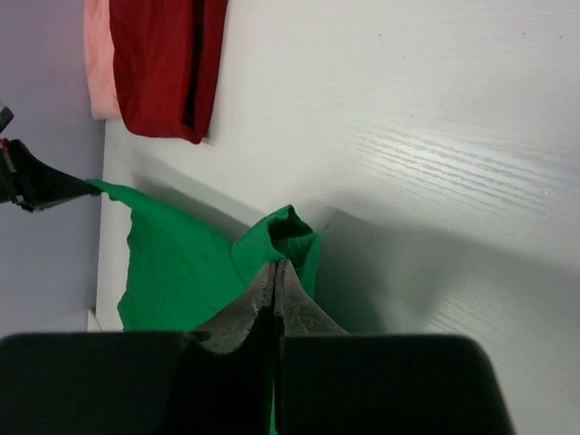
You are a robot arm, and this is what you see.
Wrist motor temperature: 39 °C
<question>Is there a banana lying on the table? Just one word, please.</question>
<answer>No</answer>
<question>So which is further, the point at (310, 325) or the dark red t-shirt at (163, 63)? Format: JSON</question>
<answer>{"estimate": "dark red t-shirt at (163, 63)"}</answer>
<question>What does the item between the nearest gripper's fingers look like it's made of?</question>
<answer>It seems to be made of soft fabric.</answer>
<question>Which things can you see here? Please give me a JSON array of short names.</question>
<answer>["green cloth", "dark red cloth", "pink cloth", "black gripper in the foreground", "second black gripper at the left", "pale tabletop"]</answer>
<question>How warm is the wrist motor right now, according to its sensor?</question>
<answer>The wrist motor is at 39 °C.</answer>
